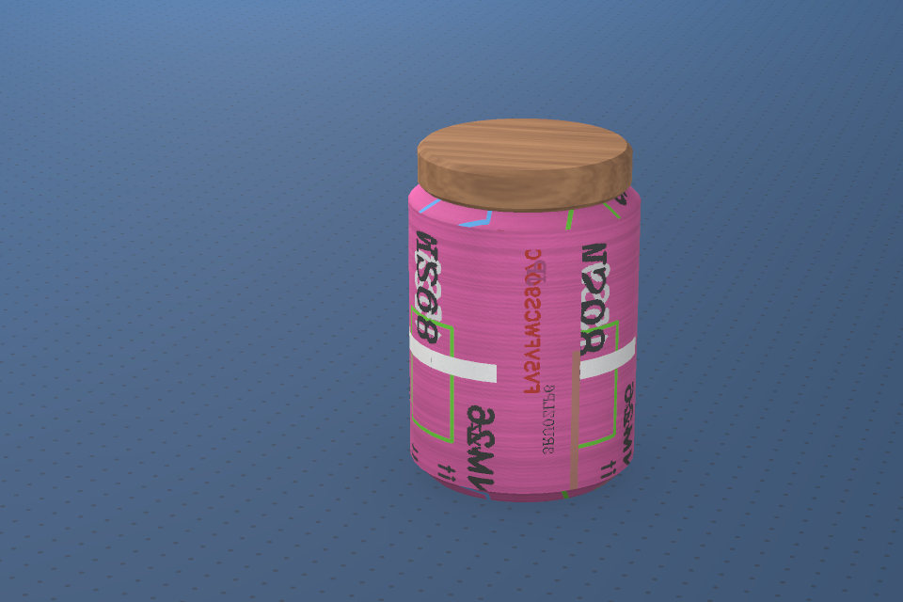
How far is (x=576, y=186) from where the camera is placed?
74.4 cm

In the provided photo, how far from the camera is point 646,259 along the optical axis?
1050 mm

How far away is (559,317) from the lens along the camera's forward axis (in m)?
0.753

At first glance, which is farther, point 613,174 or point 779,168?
point 779,168

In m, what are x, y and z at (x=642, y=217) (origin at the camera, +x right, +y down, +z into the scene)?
(0.097, -0.042, 1.115)

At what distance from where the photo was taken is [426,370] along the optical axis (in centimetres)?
77.8

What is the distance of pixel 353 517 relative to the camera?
76.8 cm

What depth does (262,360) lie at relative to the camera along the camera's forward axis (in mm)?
918

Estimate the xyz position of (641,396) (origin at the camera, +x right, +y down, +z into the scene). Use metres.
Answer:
(0.076, 0.038, 0.879)

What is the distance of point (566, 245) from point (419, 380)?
8.0 cm

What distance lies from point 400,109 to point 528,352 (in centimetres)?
59.5

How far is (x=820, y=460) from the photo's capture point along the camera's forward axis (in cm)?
81.6

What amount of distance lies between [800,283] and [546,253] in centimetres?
29.9

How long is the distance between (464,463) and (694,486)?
0.281 ft

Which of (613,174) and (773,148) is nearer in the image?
(613,174)

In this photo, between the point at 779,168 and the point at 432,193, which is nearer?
the point at 432,193

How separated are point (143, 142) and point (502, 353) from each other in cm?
54.9

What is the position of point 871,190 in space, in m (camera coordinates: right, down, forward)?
(0.222, -0.058, 1.163)

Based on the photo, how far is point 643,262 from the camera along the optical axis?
3.426 ft

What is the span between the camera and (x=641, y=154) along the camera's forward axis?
48.51 inches

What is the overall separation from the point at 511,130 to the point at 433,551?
0.515 ft
